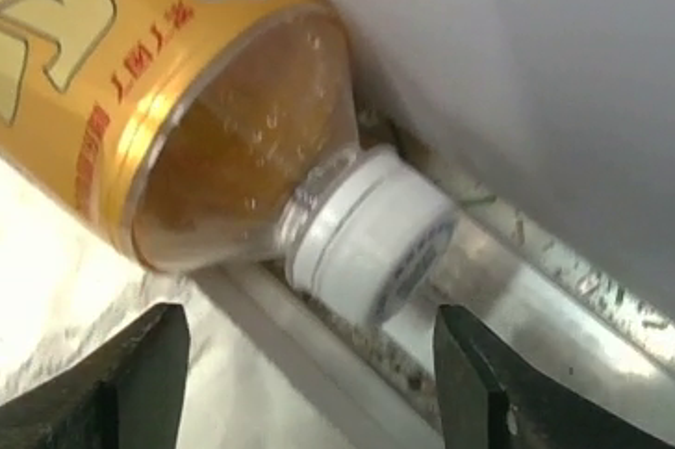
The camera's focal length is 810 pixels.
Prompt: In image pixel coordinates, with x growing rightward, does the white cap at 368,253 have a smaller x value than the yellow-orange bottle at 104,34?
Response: no

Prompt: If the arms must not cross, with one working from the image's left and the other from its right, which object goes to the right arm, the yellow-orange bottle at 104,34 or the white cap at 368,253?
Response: the white cap

